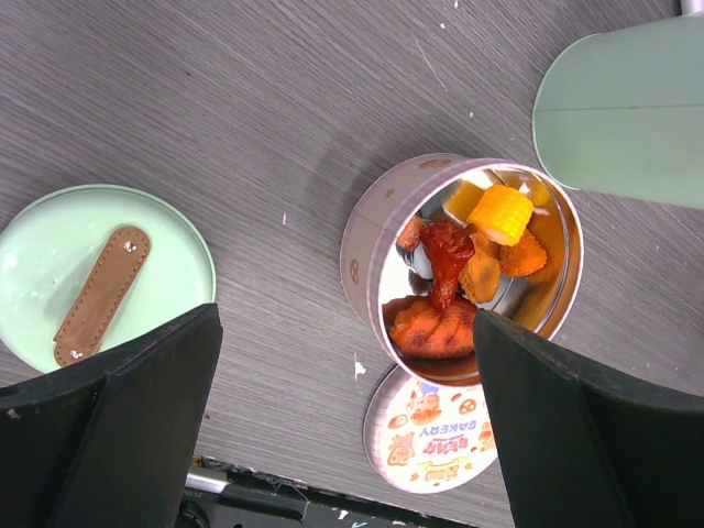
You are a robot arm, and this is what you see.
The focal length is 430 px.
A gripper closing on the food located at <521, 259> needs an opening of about 29 mm.
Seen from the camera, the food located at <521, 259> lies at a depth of 277 mm.
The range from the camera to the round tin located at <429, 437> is 329 mm.
